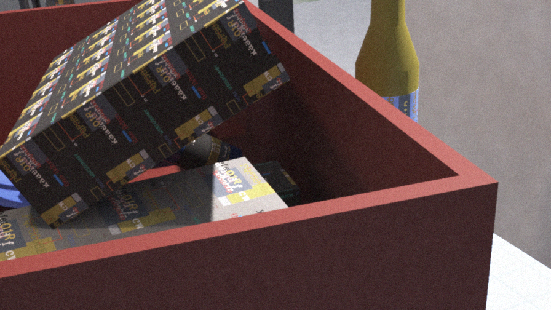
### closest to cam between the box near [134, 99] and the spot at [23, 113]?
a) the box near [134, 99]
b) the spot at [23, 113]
a) the box near [134, 99]

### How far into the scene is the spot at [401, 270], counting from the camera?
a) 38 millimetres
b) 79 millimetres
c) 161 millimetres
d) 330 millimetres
d) 330 millimetres

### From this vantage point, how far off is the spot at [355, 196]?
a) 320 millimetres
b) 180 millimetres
a) 320 millimetres

